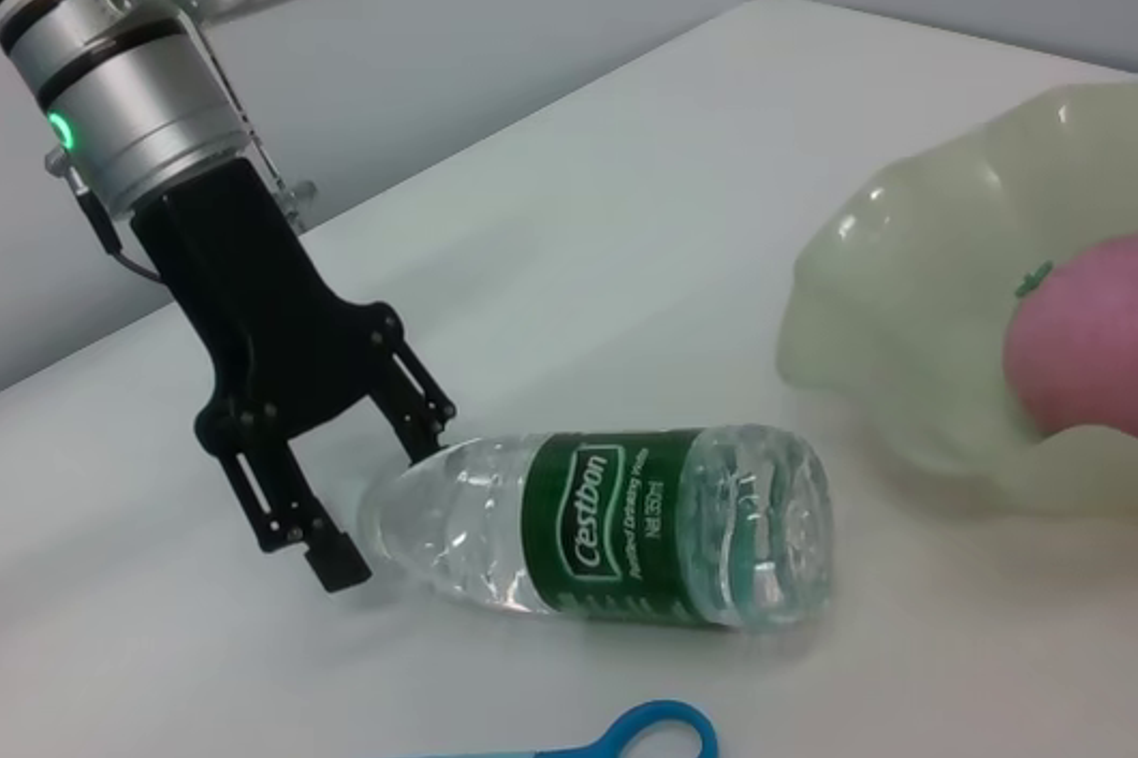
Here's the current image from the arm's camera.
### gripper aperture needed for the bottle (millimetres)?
~56 millimetres

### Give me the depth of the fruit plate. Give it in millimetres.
~476 millimetres

